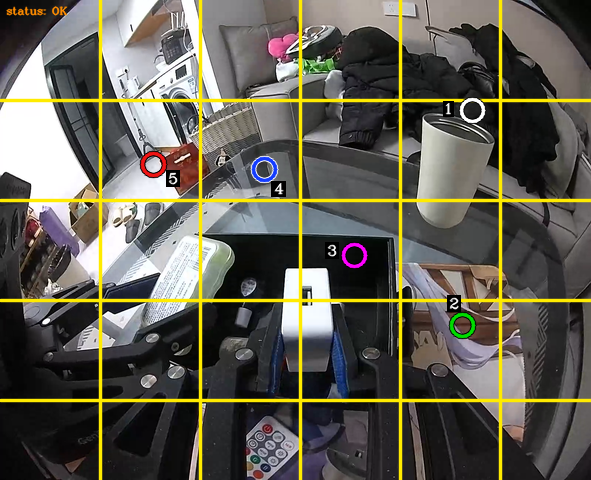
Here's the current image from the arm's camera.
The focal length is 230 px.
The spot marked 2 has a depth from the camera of 6.8in.
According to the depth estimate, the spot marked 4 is 17.1in from the camera.
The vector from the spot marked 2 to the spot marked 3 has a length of 5.2in.
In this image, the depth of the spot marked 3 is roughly 6.9in.
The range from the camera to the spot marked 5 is 75.1in.
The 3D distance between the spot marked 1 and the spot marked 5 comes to 105.2in.
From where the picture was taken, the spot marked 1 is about 15.7in away.
